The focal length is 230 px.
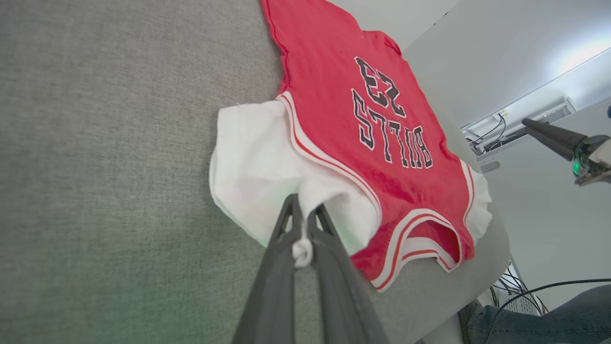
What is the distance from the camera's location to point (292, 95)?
19.6 cm

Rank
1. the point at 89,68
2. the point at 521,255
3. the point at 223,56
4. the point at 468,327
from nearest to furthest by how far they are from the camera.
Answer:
the point at 89,68, the point at 223,56, the point at 468,327, the point at 521,255

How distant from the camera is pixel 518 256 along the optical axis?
1255 mm

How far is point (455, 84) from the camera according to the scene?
1050 mm

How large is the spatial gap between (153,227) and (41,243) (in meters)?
0.042

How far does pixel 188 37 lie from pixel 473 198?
422mm

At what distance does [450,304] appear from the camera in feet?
0.891

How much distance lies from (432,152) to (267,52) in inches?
10.79

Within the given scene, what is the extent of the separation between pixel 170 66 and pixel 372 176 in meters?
0.186

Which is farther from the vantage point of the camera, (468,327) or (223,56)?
(468,327)

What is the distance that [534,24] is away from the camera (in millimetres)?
814

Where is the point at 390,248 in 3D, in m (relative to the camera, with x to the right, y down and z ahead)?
(0.074, 0.072, 0.203)

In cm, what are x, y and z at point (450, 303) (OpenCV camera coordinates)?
(17.3, 16.3, 27.2)

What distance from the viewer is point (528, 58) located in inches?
39.39

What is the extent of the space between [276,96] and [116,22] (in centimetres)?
11.3

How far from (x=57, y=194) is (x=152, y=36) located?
112 mm

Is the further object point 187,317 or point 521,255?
point 521,255

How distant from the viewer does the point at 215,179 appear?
0.438ft

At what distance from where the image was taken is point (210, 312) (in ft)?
0.395

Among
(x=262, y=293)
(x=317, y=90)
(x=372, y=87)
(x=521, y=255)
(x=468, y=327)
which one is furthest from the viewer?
(x=521, y=255)

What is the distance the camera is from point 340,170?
0.172 metres

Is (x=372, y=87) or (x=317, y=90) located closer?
(x=317, y=90)

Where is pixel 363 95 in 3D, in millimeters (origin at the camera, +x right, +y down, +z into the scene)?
(70, -83, 280)
